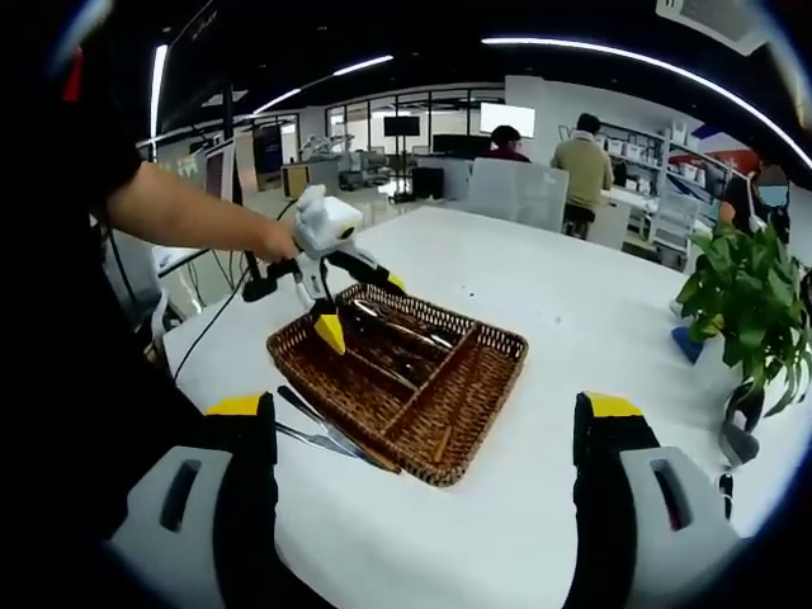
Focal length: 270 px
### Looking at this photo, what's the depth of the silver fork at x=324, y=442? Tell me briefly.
It's about 293 mm away.

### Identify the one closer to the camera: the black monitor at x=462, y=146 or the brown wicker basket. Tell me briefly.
The brown wicker basket is in front.

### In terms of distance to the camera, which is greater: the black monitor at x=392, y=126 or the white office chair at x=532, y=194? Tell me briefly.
That's the black monitor.

